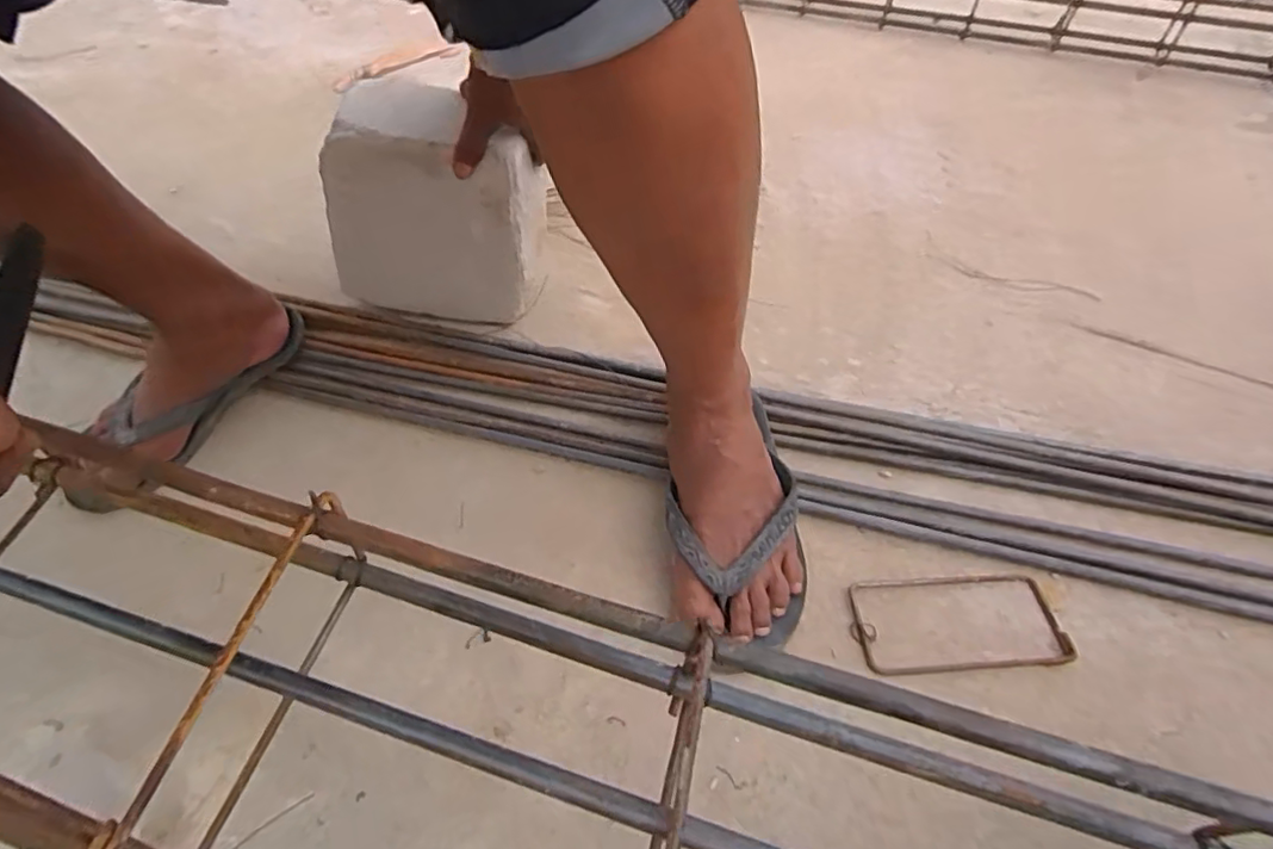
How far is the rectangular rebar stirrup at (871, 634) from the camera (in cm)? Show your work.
Edge pixels: (850, 631), (1058, 618)
Physical size ≈ 15.8 cm
Size in pixels = √((1058 - 850)² + (631 - 618)²) = 208 px
Focal length ≈ 680 px
Depth = focal length · physical size / size in pixels = 680 · 15.8 / 208 = 51.7 cm
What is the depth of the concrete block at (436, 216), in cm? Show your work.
Edge pixels: (431, 85), (433, 317)
Physical size ≈ 23.5 cm
Size in pixels = √((433 - 431)² + (317 - 85)²) = 232 px
Depth = focal length · physical size / size in pixels = 680 · 23.5 / 232 = 68.9 cm
